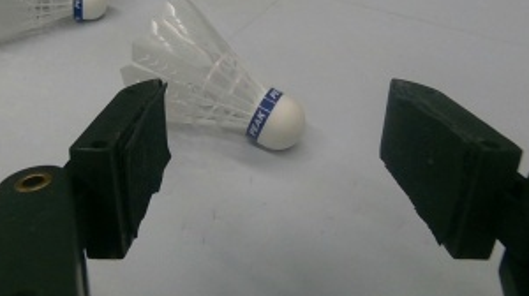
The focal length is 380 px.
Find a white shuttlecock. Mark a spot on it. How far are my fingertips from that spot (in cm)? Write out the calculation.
Where the fingertips would meet: at (274, 119), depth ≈ 11.2 cm
White shuttlecock: at (180, 55), depth ≈ 16.4 cm
Ahead = object depth - fingertip depth = 16.4 - 11.2 = 5.2 cm
Right of the fingertips ≈ -3.6 cm
Down from the fingertips ≈ -2.4 cm
Total distance = √(ahead² + right² + down²) = √(5.2² + (-3.6)² + (-2.4)²) = 6.8 cm
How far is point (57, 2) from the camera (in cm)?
25.8
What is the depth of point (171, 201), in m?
0.160
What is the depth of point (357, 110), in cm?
19.8
